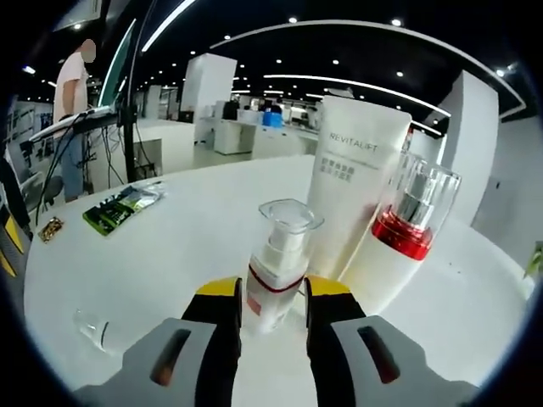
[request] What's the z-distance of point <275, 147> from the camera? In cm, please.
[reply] 273.7 centimeters
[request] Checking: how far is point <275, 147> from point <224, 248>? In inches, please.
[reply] 105.1 inches
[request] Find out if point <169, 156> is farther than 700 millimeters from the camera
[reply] yes
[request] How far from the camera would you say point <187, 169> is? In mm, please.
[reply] 1863 millimeters
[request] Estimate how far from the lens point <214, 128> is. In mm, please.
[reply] 3863 millimeters
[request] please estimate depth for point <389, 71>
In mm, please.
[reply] 2480 millimeters
